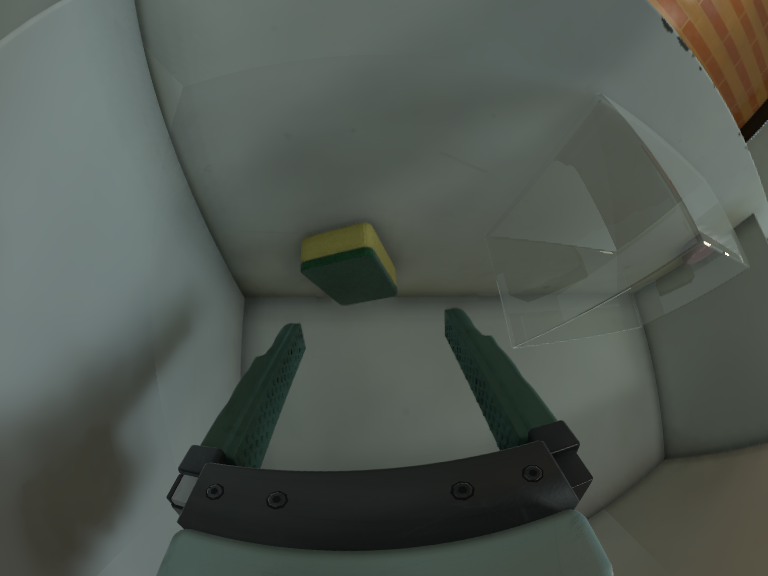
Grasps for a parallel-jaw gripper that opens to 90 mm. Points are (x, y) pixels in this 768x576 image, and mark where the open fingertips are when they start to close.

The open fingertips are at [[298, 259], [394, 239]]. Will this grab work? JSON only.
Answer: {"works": true}

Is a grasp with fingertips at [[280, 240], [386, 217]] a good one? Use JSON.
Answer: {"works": false, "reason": "slips"}

